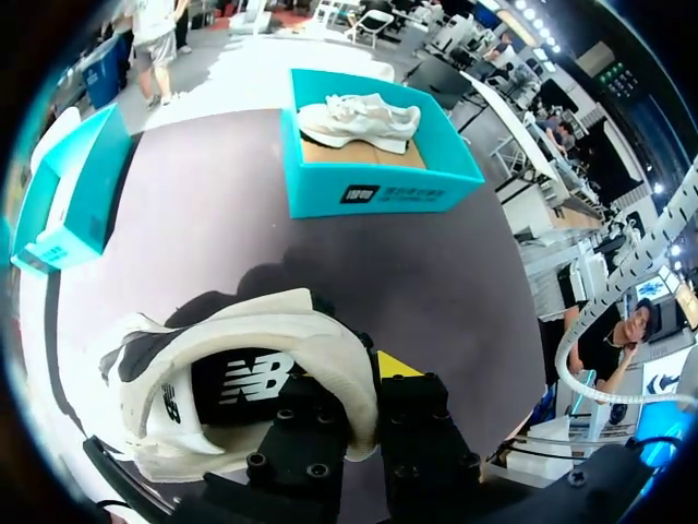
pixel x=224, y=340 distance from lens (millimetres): 68
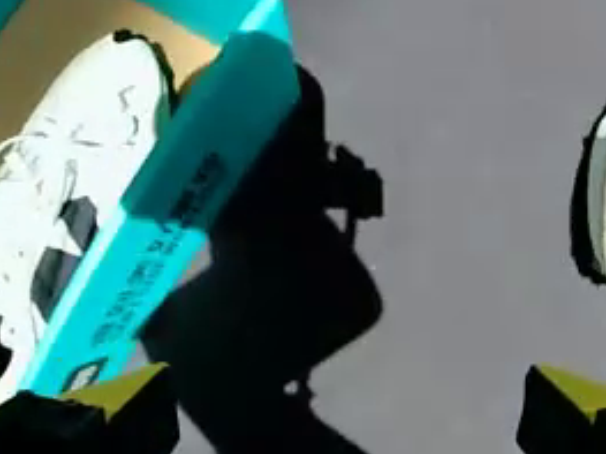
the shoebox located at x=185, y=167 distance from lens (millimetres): 245
